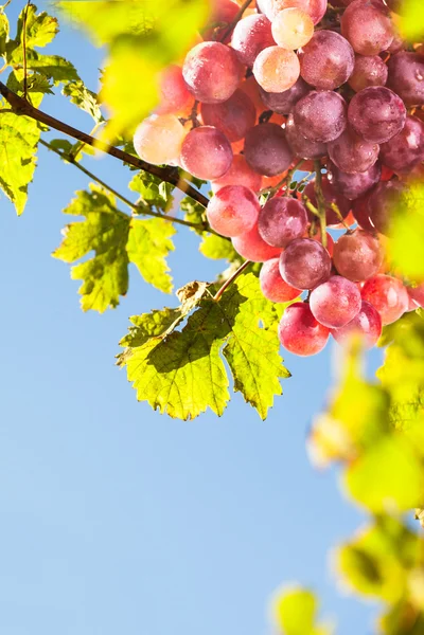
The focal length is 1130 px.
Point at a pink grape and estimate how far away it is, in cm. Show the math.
Location: (212, 72)
Edges: (208, 42), (216, 103)
Size in pixels = sqrt((216 - 208)^2 + (103 - 42)^2) = 62 px
Physical size ≈ 2.0 cm
Depth = focal length * physical size / size in pixels = 1130 * 2.0 / 62 = 36.5 cm
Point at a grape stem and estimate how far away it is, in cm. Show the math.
Location: (231, 280)
Edges: (214, 300), (249, 260)
Size in pixels = sqrt((249 - 214)^2 + (300 - 260)^2) = 53 px
Physical size ≈ 2.3 cm
Depth = focal length * physical size / size in pixels = 1130 * 2.3 / 53 = 49.0 cm
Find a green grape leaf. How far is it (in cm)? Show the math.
Location: (201, 351)
Edges: (129, 379), (274, 330)
Size in pixels = sqrt((274 - 129)^2 + (379 - 330)^2) = 153 px
Physical size ≈ 6.5 cm
Depth = focal length * physical size / size in pixels = 1130 * 6.5 / 153 = 48.0 cm
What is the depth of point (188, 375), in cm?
48.4
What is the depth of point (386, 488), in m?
0.230
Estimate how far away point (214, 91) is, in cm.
36.7
